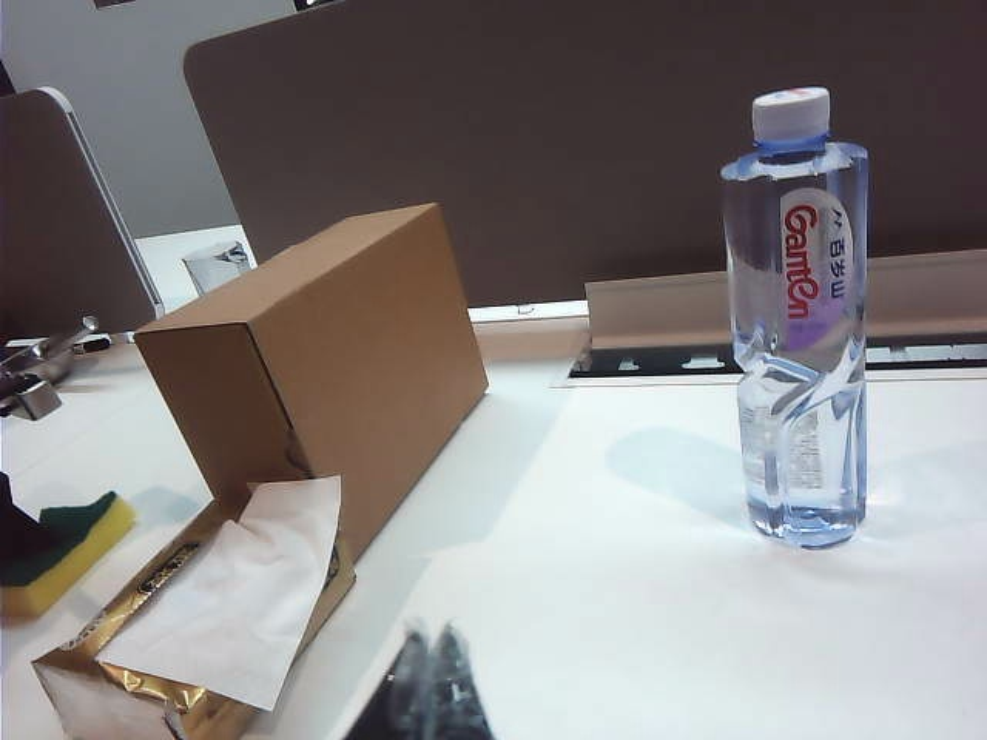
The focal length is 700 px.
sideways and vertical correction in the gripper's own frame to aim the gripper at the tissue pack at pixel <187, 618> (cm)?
Go 15.2 centimeters left and 21.0 centimeters down.
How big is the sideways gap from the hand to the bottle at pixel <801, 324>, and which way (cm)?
14.3 centimeters right or so.
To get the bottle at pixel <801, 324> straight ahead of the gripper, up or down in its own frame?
It's down in the gripper's frame.
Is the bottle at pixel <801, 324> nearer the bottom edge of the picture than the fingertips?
No.
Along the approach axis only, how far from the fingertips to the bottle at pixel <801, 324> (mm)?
230 millimeters forward.
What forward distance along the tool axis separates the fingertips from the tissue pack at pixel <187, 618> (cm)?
Around 16.9 centimeters to go.
